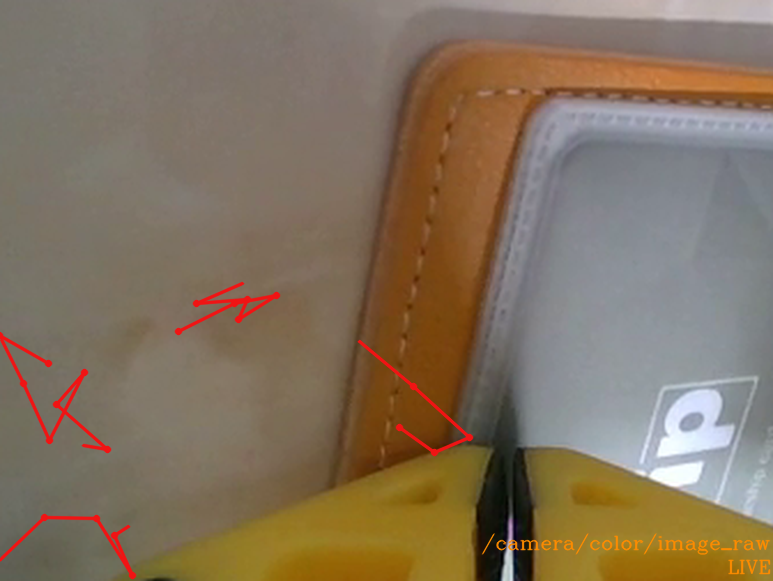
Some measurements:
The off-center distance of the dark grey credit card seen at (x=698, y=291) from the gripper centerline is 2.0 cm right.
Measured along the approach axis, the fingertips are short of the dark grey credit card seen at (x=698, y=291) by 1.1 cm.
